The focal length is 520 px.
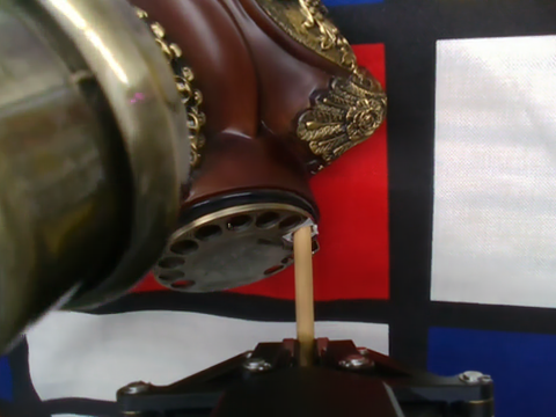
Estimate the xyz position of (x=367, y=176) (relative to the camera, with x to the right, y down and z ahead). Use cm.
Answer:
(5.4, -1.9, 31.3)

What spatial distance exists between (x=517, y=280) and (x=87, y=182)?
312mm

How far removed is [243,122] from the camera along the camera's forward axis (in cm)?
24.3

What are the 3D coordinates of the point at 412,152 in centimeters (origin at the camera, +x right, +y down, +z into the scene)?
(7.9, -3.3, 30.0)

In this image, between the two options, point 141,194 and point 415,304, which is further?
point 415,304

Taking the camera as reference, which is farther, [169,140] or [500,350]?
[500,350]

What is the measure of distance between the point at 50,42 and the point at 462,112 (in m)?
0.259

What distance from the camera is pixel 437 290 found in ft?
1.104

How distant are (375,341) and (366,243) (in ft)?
0.257

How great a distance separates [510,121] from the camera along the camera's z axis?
0.280m

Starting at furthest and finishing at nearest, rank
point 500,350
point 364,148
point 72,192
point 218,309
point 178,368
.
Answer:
point 178,368, point 218,309, point 500,350, point 364,148, point 72,192

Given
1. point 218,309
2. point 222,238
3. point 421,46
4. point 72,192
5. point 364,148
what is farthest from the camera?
point 218,309

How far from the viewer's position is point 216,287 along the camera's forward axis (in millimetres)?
286

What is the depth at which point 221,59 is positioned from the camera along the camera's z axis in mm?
229

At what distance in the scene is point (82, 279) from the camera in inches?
2.83

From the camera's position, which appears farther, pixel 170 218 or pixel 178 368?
pixel 178 368

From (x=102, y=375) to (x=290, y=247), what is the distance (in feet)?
0.859

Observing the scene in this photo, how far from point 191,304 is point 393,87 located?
214 mm

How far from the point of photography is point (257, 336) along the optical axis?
389mm

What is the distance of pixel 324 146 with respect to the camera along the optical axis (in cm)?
26.1

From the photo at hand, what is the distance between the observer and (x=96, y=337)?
42.8 cm

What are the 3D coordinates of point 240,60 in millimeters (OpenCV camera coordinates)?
(-17, -65, 233)

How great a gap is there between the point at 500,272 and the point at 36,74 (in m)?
0.314
